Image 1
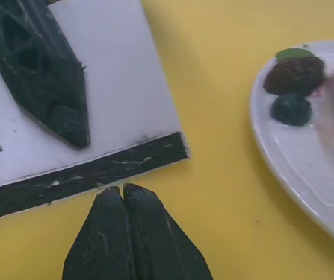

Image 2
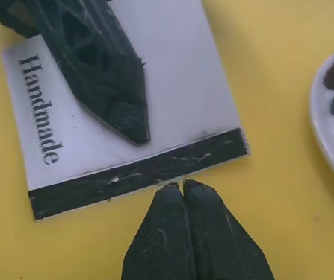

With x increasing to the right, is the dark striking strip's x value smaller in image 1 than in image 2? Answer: Yes
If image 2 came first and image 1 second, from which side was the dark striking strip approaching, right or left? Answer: Right
